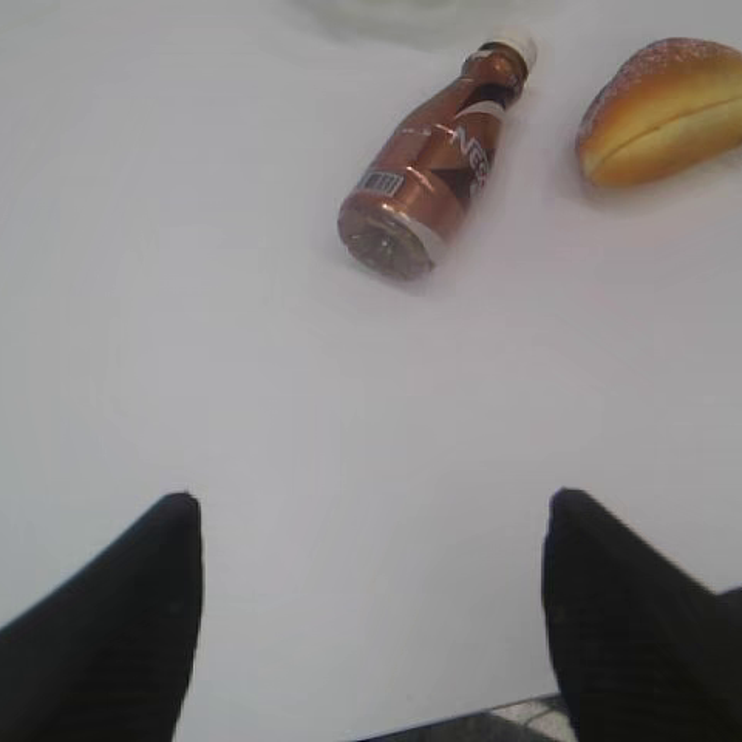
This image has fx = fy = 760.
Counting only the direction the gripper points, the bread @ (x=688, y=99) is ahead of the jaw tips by 30.7 centimetres.
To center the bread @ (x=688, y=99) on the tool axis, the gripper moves 16.2 centimetres to the right and 5.0 centimetres up.
